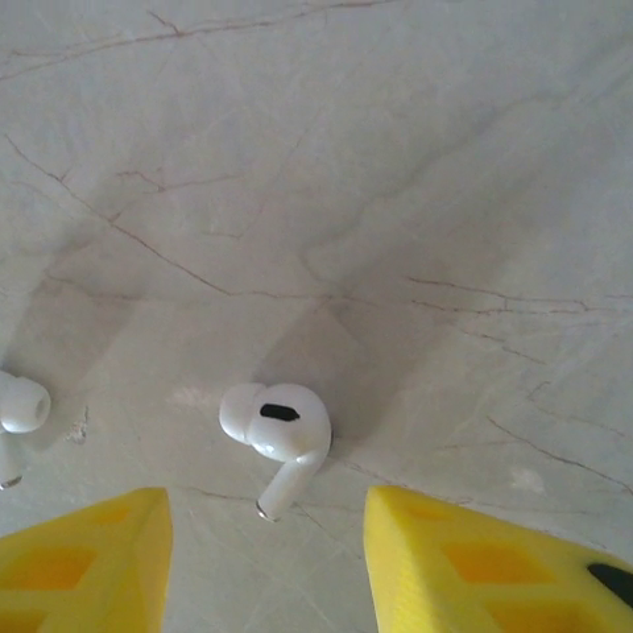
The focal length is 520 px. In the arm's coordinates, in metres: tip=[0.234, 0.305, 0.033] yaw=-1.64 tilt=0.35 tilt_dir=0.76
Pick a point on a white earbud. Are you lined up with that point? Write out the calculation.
White earbud: at (282, 421)
Where the gripper would land: (288, 464)
Offset right in the picture ≈ -0.001 m
Offset up in the picture ≈ 0.012 m
Picture right, in the arm's axes = (cos(yaw), sin(yaw)) = (cos(-1.64), sin(-1.64)) = (-0.069, -0.998)
Picture up, in the arm's axes = (-sin(yaw), cos(yaw)) = (0.998, -0.069)
Move = offset right · picture right + offset up · picture up = -0.001 · (-0.069, -0.998) + 0.012 · (0.998, -0.069) = (0.012, 0.000) m
Target = tip + move = (0.234, 0.305) + (0.012, 0.000) = (0.246, 0.305) m
Length of the move = √(0.012² + 0.000²) = 0.012 m
Lined up (within 0.02 m)? 0.012 < 0.02, so yes
